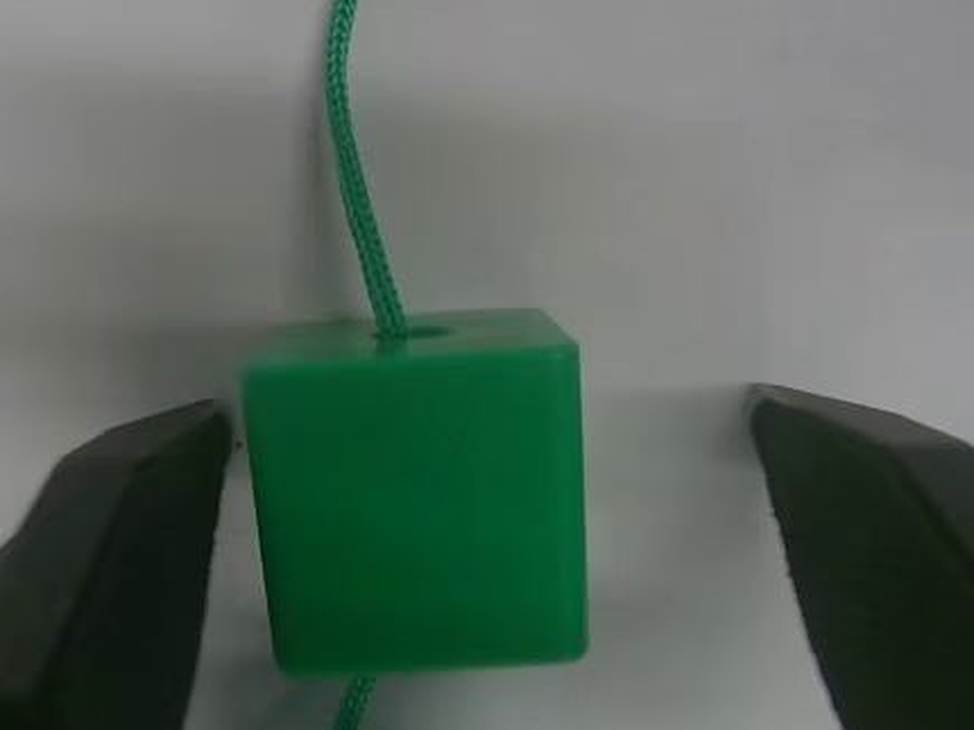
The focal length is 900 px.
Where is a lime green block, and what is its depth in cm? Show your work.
Position in the image: (415, 463)
Endpoints: (409, 342), (430, 670)
Span in pixels = √((430 − 409)² + (670 − 342)²) = 329 px
True span ≈ 3.1 cm
Distance = focal length × true span / span in pixels = 900 × 3.1 / 329 = 8.5 cm
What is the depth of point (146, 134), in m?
0.096
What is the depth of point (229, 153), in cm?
9.6
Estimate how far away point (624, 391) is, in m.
0.101
